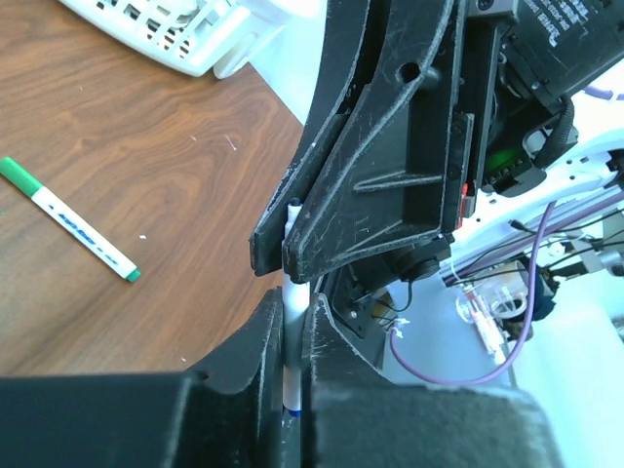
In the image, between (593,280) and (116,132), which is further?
(593,280)

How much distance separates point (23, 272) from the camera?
0.813 ft

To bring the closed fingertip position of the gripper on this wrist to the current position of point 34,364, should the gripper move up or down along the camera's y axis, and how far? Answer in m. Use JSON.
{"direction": "down", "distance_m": 0.053}

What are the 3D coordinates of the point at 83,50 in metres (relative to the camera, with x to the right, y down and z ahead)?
(-0.239, -0.190, 0.382)

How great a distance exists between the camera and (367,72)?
0.478 feet

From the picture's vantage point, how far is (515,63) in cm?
19.8

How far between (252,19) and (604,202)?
0.664 meters

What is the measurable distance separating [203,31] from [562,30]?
1.258ft

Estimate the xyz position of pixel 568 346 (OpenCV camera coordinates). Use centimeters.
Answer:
(163.3, 71.2, 244.9)

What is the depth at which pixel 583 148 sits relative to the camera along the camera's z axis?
0.325m

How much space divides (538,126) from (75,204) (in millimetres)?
341

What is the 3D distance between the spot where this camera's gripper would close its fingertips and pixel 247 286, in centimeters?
25.7

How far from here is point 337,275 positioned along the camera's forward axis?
0.508 meters

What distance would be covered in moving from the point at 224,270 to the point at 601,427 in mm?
2637

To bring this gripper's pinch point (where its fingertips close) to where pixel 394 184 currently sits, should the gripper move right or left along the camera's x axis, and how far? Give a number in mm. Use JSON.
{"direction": "right", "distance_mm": 36}

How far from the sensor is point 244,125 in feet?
1.783

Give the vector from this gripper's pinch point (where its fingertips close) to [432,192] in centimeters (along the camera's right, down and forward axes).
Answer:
(5.4, -4.2, 0.4)

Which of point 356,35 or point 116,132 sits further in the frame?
point 116,132

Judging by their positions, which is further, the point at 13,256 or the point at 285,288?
the point at 13,256

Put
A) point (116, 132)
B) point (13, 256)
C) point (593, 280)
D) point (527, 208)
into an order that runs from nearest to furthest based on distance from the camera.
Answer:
point (13, 256) < point (116, 132) < point (527, 208) < point (593, 280)

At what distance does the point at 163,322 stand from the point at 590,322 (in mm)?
2900

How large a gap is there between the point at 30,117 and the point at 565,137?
0.412 metres

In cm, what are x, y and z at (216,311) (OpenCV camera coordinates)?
(-9.4, 6.9, 35.1)

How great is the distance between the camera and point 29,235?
26.1 cm

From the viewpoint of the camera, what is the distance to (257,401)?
0.052 metres

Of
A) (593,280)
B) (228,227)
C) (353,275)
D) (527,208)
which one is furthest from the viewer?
(593,280)

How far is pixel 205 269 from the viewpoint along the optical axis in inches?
14.32
